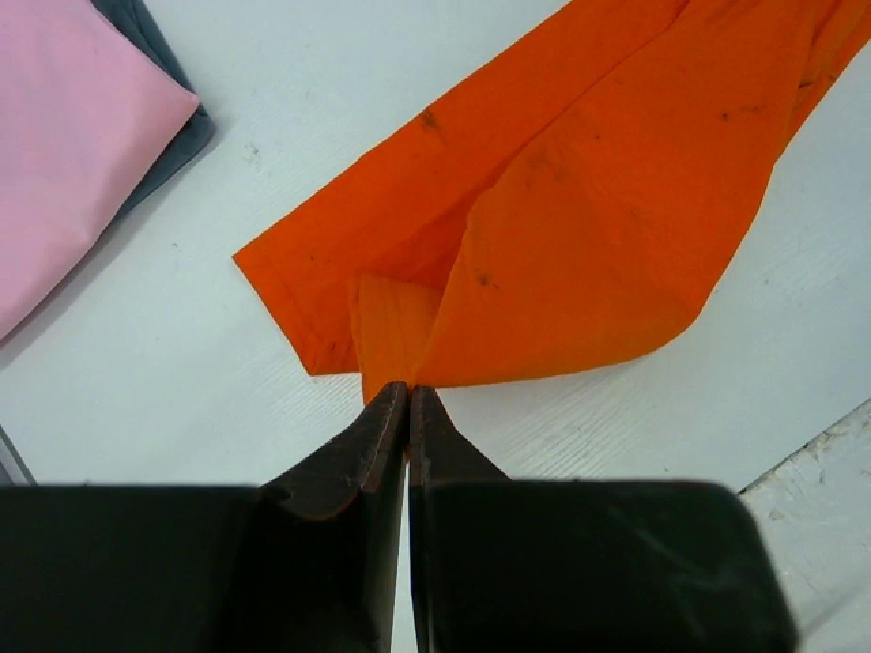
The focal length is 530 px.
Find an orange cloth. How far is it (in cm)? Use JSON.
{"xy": [554, 218], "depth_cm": 36.8}
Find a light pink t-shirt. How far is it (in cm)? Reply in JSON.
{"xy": [91, 112], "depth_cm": 35.9}
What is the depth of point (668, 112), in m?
0.37
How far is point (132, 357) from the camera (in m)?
0.41
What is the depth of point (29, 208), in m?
0.37
